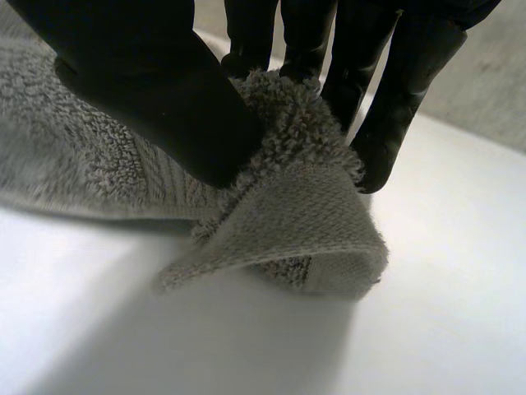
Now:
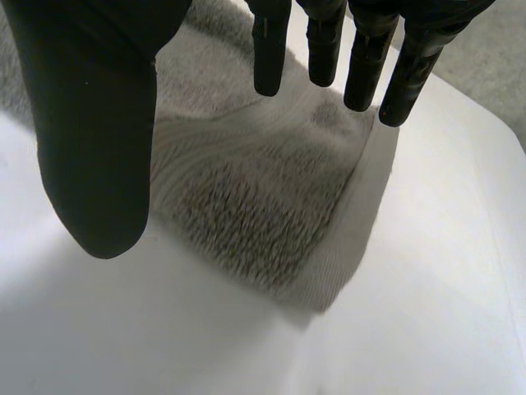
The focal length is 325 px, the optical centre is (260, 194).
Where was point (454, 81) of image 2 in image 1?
[508, 142]
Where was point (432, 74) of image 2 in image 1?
[482, 139]
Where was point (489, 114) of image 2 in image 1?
out of view
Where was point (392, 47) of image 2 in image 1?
[432, 119]
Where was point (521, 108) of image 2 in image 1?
out of view
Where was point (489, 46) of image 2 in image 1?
out of view
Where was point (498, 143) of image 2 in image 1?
out of view
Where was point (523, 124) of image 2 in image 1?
out of view
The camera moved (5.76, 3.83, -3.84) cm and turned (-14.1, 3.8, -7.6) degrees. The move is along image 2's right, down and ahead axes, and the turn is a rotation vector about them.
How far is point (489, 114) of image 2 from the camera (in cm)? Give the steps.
In image 1: out of view, so can't triangulate
Depth ≈ 59.5 cm
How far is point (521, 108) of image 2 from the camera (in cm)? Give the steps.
In image 1: out of view, so can't triangulate
Depth ≈ 59.6 cm
